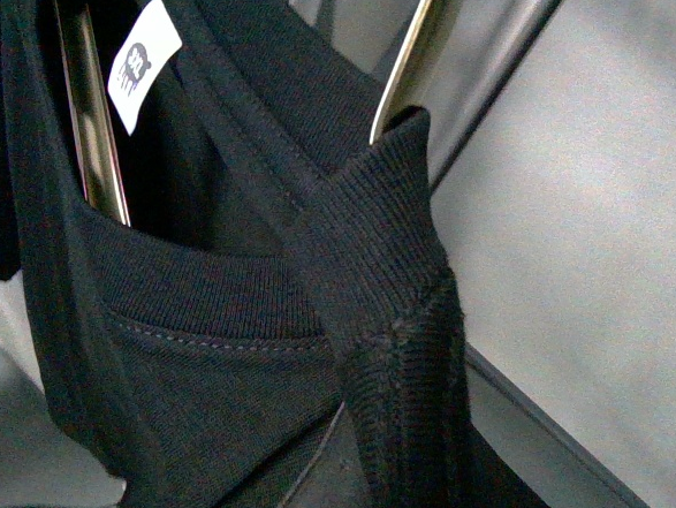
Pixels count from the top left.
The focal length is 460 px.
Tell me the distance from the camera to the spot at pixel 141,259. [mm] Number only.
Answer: 107
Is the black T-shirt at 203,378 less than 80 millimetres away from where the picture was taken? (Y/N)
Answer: N
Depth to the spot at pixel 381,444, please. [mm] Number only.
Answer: 66
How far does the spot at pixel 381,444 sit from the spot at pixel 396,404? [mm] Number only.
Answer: 6
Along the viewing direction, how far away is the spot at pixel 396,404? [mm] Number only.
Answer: 67
